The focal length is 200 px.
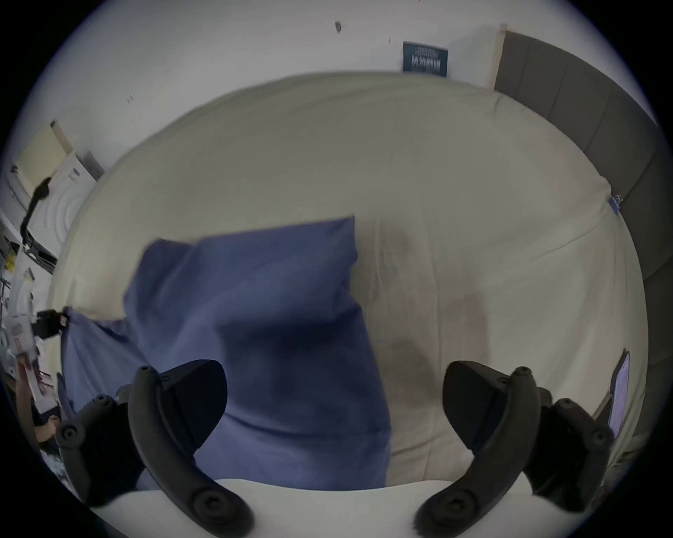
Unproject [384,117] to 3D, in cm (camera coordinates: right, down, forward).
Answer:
(6.2, -19.5, 20.2)

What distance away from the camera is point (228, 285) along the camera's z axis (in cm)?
12.5

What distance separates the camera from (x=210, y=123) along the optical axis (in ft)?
0.97

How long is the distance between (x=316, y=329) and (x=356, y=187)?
0.11 m

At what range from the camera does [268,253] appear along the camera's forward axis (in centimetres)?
13.1

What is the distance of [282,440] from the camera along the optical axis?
3.17 inches

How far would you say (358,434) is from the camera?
3.21 inches

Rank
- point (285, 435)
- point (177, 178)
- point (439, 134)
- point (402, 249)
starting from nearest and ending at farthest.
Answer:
point (285, 435), point (402, 249), point (439, 134), point (177, 178)

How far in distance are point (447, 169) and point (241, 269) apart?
0.633 ft

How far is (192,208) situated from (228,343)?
149 mm

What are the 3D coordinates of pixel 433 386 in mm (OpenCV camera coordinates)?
(53, 64, 88)

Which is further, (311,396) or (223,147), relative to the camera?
(223,147)

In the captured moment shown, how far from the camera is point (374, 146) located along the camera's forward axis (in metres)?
0.17

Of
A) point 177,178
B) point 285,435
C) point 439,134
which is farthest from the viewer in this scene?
point 177,178

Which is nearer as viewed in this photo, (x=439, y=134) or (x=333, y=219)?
(x=333, y=219)

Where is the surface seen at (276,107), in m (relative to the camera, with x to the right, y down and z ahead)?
(-0.107, -0.289, 0.266)

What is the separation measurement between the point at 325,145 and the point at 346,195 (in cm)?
8.2

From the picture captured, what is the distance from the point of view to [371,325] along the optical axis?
106 millimetres

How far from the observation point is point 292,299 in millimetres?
112

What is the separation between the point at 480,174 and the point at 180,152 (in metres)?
0.46

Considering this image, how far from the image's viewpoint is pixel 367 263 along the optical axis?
0.398 feet

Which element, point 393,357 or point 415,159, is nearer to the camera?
point 393,357

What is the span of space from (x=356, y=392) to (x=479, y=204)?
0.17 metres
